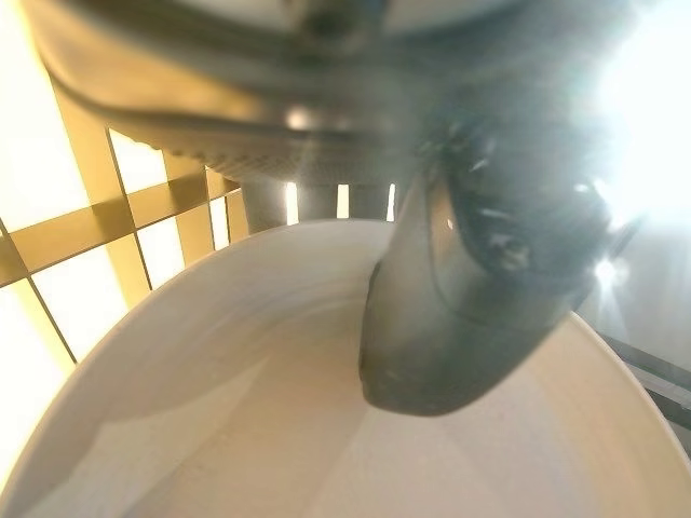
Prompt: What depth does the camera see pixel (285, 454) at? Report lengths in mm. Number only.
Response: 90

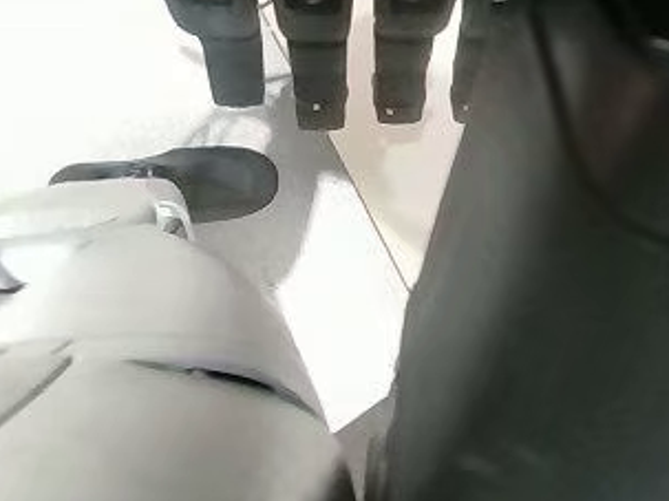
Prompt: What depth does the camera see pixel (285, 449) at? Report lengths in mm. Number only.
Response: 108

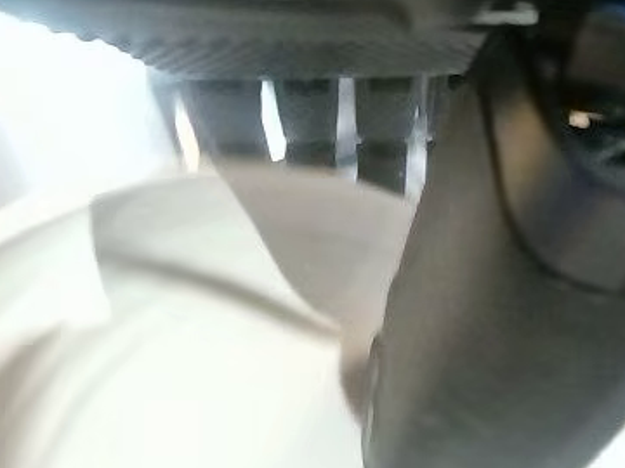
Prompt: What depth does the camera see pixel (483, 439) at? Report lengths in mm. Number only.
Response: 66

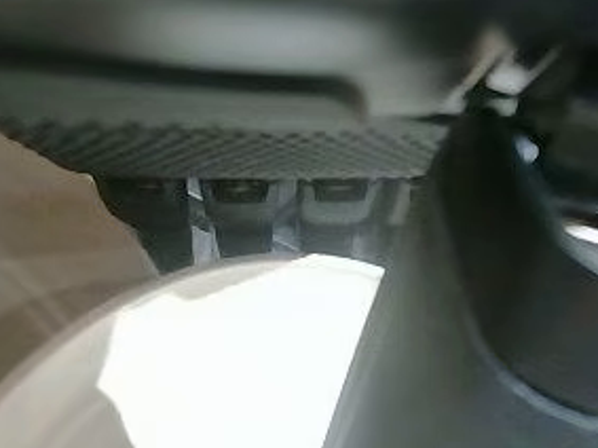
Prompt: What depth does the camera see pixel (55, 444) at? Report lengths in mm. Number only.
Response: 126

